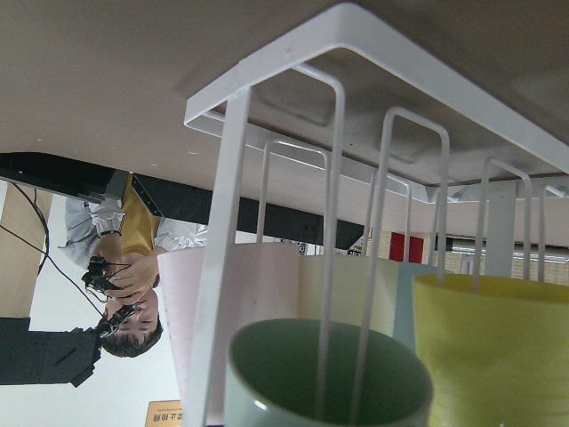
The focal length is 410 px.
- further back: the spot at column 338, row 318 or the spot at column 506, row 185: The spot at column 506, row 185.
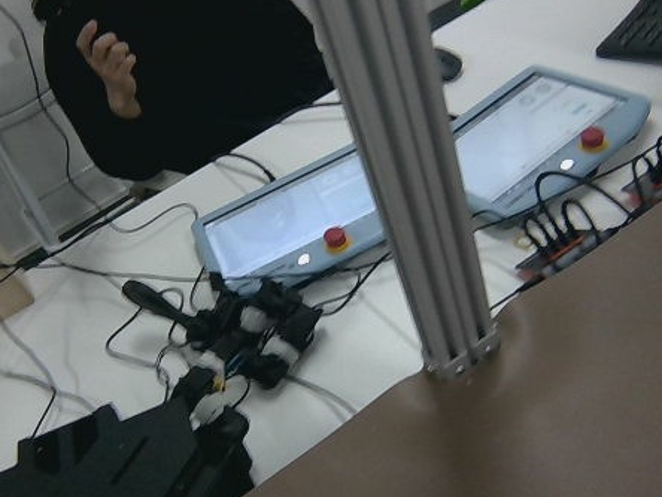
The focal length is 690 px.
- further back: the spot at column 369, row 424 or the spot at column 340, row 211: The spot at column 340, row 211.
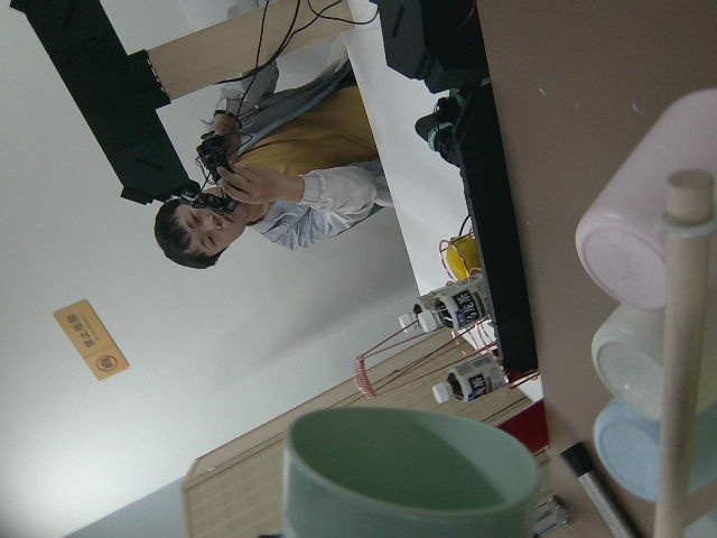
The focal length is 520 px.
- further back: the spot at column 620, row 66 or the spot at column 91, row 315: The spot at column 91, row 315.
